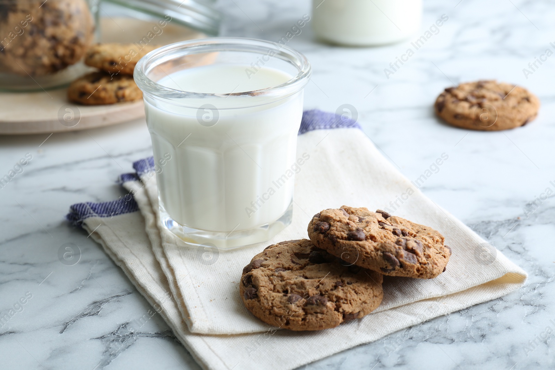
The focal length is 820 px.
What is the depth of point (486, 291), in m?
0.377
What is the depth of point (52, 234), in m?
0.428
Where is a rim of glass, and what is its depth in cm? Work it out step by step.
Position in the image: (221, 47)
Edges: (135, 67), (309, 63)
Span in the image = sqrt((309 - 135)^2 + (67 - 63)^2) = 174 px
True span: about 8.7 cm
Depth = focal length * true span / span in the image = 820 * 8.7 / 174 = 41.0 cm
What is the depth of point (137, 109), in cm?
53.1
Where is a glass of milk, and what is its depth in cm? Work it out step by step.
Position in the image: (223, 136)
Edges: (220, 37), (229, 247)
Span in the image = sqrt((229 - 220)^2 + (247 - 37)^2) = 210 px
True span: about 10.2 cm
Depth = focal length * true span / span in the image = 820 * 10.2 / 210 = 39.8 cm
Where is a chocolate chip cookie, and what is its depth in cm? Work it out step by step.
Position in the image: (307, 288)
Edges: (241, 280), (382, 295)
Span in the image = sqrt((382 - 241)^2 + (295 - 280)^2) = 142 px
True span: about 6.3 cm
Depth = focal length * true span / span in the image = 820 * 6.3 / 142 = 36.4 cm
